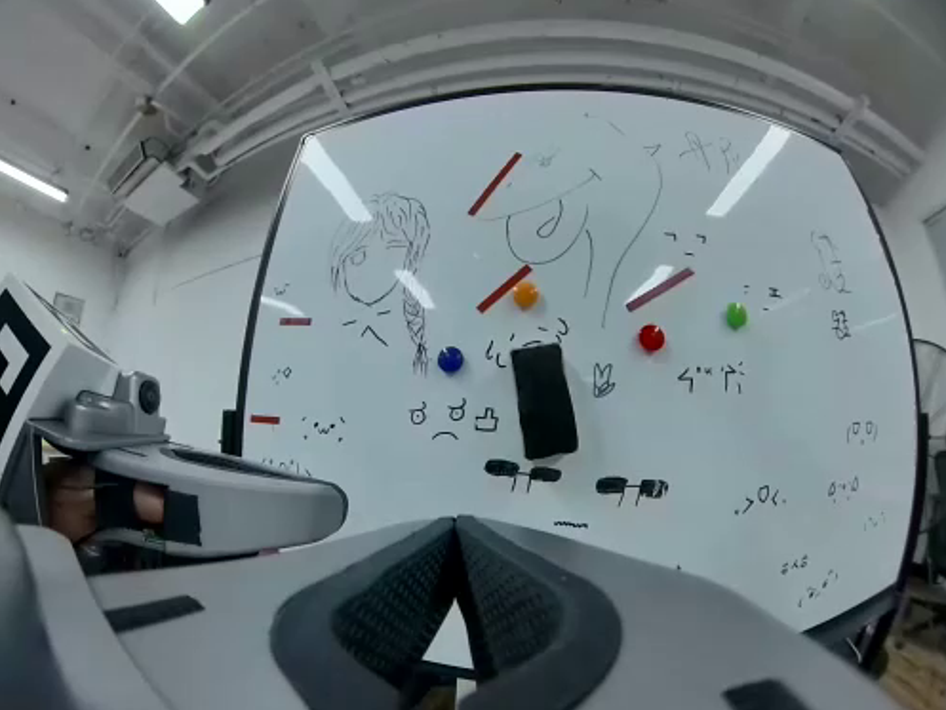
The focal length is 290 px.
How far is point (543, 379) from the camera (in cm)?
27.5
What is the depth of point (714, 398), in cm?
25.7
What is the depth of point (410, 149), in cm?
39.4
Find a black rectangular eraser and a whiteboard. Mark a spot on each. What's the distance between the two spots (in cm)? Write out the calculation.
Black rectangular eraser: at (543, 396), depth ≈ 27.2 cm
Whiteboard: at (345, 316), depth ≈ 37.0 cm
Gap in the image plane ≈ 25.6 cm
Depth gap = 37.0 - 27.2 = 9.8 cm
Straight-line distance = √(gap in the image plane² + depth gap²) = √(25.6² + 9.8²) = 27.4 cm
